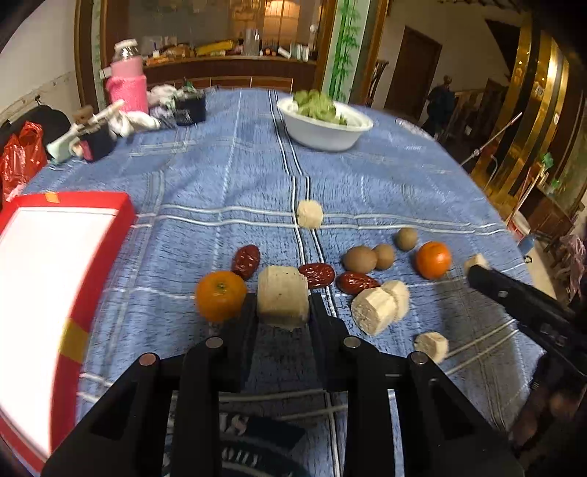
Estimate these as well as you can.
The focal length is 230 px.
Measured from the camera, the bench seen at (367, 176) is two hundred sixty-eight millimetres away.
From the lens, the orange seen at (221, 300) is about one hundred twenty-three millimetres away.
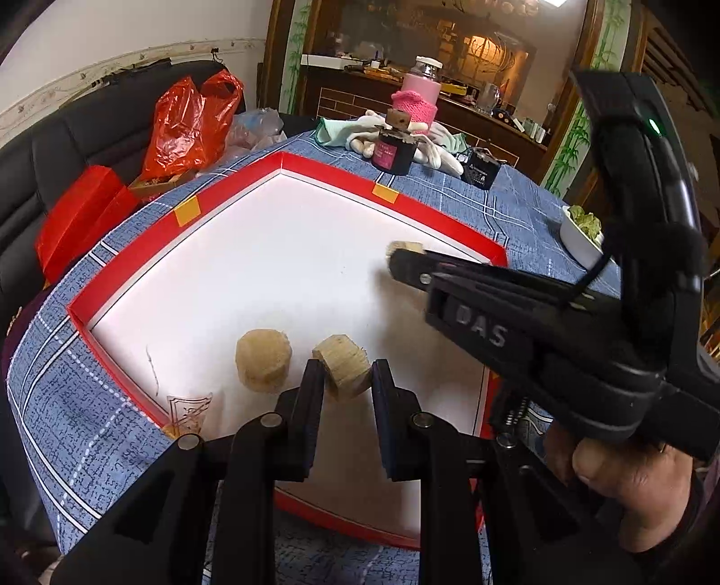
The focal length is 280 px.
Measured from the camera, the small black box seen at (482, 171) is three hundred ninety-three millimetres away.
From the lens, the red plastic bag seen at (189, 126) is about five hundred seventy-nine millimetres away.
